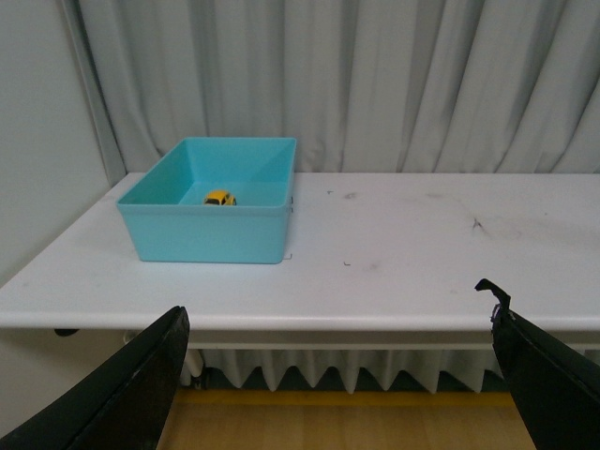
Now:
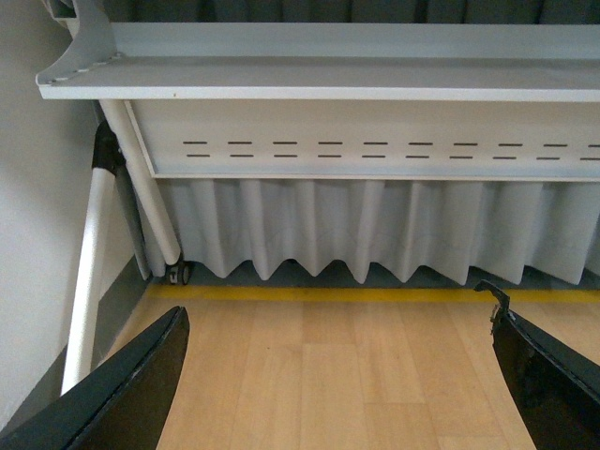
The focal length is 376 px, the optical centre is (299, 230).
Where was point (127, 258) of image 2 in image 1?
hidden
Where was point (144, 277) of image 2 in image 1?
hidden
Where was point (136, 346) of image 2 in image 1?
on the gripper
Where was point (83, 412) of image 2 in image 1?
on the gripper
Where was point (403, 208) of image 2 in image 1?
hidden
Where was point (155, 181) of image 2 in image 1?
hidden
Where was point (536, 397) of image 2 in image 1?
on the gripper
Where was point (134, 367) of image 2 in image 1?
on the gripper
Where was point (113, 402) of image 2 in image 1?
on the gripper
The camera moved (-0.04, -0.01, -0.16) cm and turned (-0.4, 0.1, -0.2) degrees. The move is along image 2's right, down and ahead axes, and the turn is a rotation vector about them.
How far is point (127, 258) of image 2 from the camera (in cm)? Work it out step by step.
In image 1: hidden, so can't triangulate
Estimated depth ≈ 88.9 cm
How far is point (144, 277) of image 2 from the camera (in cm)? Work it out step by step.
In image 1: hidden, so can't triangulate
Estimated depth ≈ 94.1 cm
